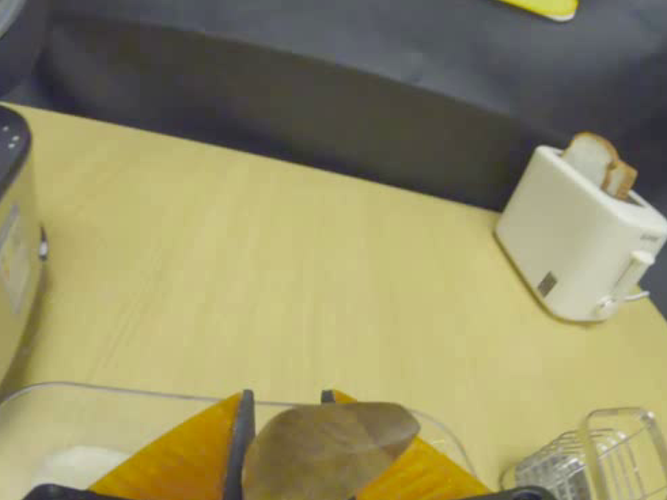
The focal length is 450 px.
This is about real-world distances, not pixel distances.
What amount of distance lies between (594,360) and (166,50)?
75.1cm

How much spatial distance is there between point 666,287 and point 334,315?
717 millimetres

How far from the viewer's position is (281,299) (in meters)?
0.404

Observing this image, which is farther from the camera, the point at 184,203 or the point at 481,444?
the point at 184,203

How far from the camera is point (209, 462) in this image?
3.96 inches

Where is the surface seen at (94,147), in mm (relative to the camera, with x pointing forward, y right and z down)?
(562, -349, -164)

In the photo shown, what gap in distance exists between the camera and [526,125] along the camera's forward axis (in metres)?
0.583

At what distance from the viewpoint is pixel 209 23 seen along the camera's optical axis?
1.788 ft

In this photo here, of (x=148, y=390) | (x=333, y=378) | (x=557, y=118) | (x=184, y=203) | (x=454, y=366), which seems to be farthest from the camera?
(x=557, y=118)

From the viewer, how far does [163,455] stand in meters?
0.100

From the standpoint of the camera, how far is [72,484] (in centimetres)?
17.7

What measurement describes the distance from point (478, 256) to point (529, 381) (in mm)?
233

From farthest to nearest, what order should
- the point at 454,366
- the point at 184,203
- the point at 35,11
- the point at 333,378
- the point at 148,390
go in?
1. the point at 184,203
2. the point at 454,366
3. the point at 333,378
4. the point at 148,390
5. the point at 35,11

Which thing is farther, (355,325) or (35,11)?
(355,325)

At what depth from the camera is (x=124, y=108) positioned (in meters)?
0.637

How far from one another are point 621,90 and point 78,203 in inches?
29.89

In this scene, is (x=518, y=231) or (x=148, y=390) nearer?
(x=148, y=390)

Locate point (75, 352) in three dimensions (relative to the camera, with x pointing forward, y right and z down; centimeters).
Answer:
(27.7, -18.6, 9.1)

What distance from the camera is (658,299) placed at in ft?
2.297

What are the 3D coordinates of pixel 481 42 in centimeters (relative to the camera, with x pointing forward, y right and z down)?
(52.5, 21.3, -31.7)

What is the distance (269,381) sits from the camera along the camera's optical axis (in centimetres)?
31.9

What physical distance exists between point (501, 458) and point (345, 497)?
28.2cm

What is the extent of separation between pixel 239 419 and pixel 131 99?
672 mm
